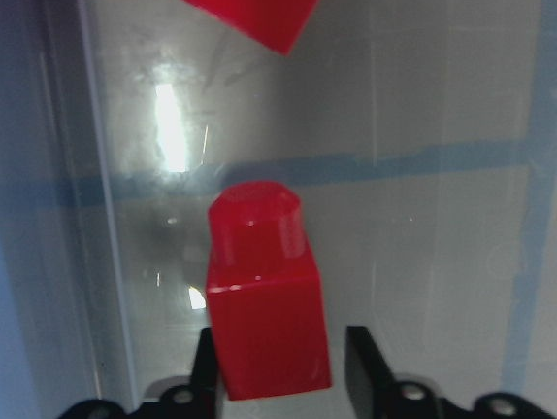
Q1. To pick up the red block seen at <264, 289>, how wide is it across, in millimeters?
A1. 29mm

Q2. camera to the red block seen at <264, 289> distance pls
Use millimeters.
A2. 115mm

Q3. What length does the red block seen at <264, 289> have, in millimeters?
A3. 60mm

